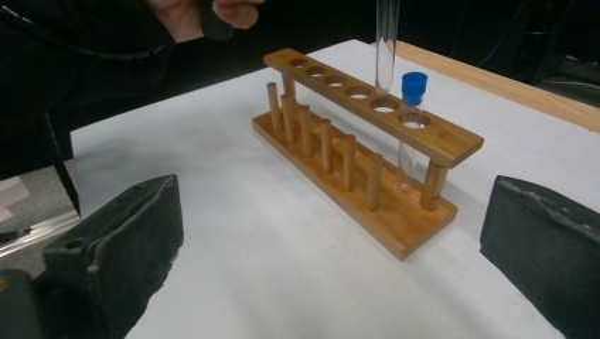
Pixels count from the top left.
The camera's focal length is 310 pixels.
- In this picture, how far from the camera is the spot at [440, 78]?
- 45.2 cm
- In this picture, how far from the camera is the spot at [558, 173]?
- 29.3 cm
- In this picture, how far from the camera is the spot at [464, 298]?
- 21.2 cm
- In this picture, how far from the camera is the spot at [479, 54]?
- 137.3 cm
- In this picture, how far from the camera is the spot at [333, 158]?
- 31.2 cm
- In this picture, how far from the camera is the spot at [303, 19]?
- 124.1 cm
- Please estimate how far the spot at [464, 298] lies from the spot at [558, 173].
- 17.9 cm
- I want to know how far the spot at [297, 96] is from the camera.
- 44.6 cm
